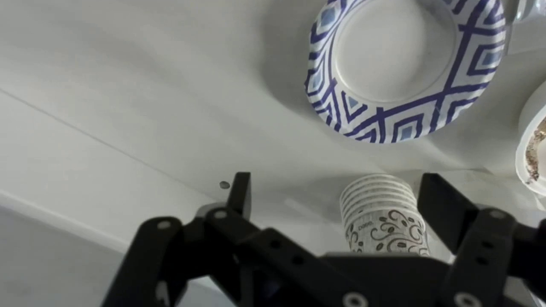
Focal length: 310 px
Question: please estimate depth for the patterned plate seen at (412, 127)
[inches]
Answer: Roughly 11.9 in.

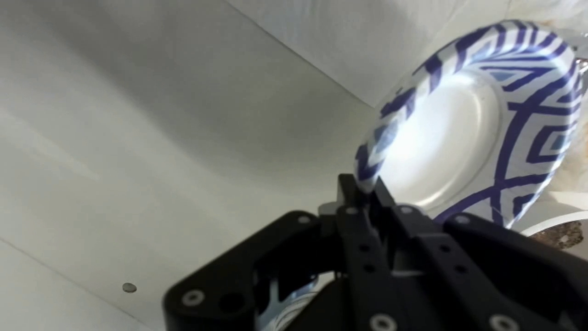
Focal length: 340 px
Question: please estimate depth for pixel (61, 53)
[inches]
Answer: Roughly 8.9 in.

